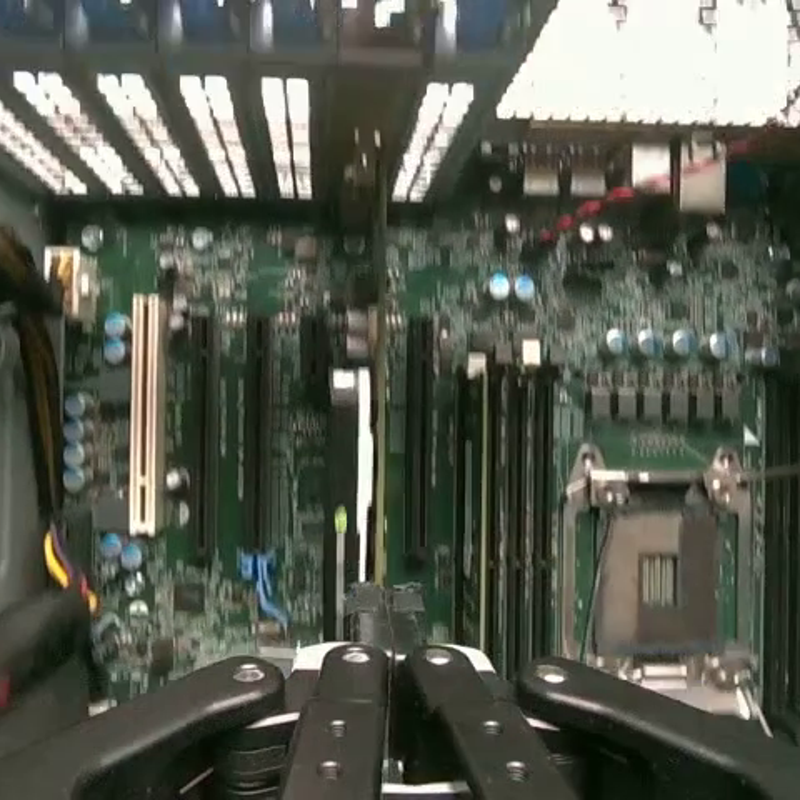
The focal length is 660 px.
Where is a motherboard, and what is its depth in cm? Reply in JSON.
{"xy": [500, 417], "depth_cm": 25.2}
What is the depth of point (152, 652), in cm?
24.9
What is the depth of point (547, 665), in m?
0.105
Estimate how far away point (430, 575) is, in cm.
25.3
